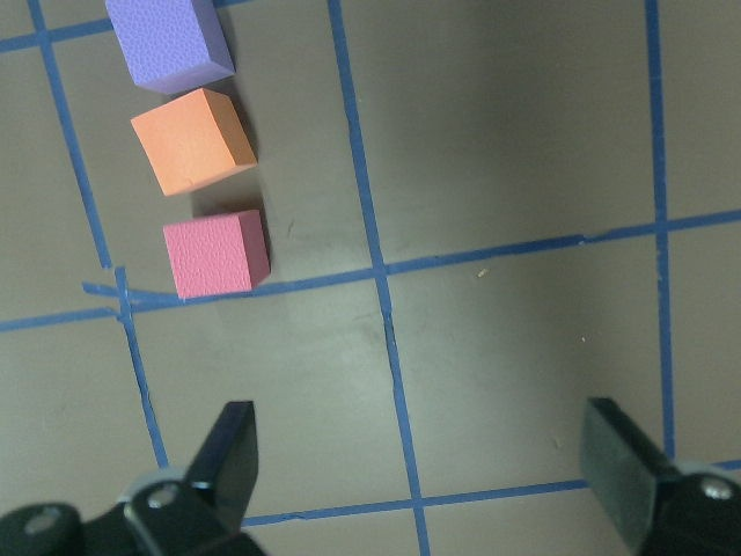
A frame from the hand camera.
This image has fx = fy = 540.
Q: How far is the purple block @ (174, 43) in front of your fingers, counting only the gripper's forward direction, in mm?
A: 247
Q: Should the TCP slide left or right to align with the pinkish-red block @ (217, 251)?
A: left
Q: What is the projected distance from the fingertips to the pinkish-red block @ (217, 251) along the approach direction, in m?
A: 0.258
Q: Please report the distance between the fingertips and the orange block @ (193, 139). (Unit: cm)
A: 30.8
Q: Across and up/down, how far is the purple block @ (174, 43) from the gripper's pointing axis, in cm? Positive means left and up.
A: [15.9, 15.2]
